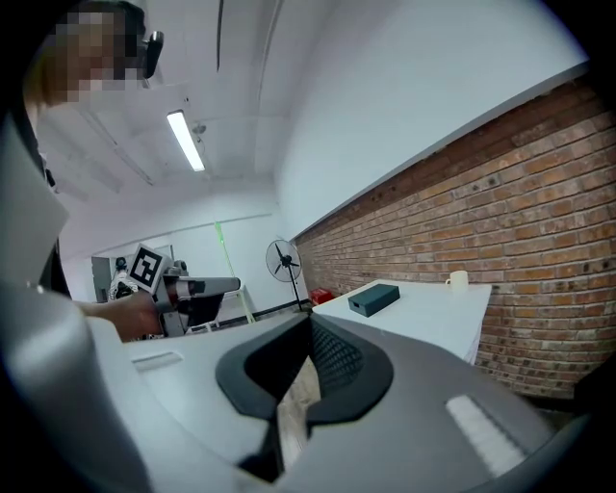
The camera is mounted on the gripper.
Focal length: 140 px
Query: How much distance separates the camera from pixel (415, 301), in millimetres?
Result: About 591 millimetres.
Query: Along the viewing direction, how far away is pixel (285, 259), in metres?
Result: About 2.553 metres.
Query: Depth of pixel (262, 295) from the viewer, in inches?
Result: About 115.0 inches.
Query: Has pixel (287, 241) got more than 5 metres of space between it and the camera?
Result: No.
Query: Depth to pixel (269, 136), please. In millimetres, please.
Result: About 2073 millimetres.
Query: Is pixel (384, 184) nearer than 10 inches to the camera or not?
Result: No.
